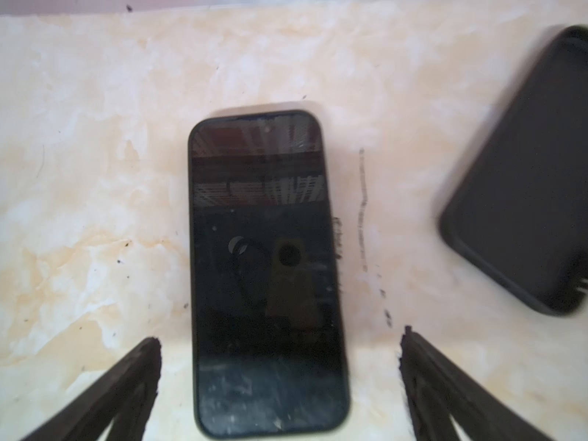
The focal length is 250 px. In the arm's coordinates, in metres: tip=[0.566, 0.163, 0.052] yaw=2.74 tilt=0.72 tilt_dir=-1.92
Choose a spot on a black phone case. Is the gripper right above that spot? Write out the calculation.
Black phone case: at (542, 192)
Spot straight below the gripper: (280, 341)
Error right in the image ≈ 0.143 m
Error up in the image ≈ 0.070 m
Image right, in the arm's axes = (cos(yaw), sin(yaw)) = (cos(2.74), sin(2.74)) = (-0.920, 0.391)
Image up, in the arm's axes = (-sin(yaw), cos(yaw)) = (-0.391, -0.920)
Move = error right × image right + error up × image up = 0.143 × (-0.920, 0.391) + 0.070 × (-0.391, -0.920) = (-0.159, -0.008) m
Goal = tip + move = (0.566, 0.163) + (-0.159, -0.008) = (0.407, 0.155) m
Distance to move = √((-0.159)² + (-0.008)²) = 0.159 m
Lined up (within 0.02 m)? 0.159 ≥ 0.02, so no
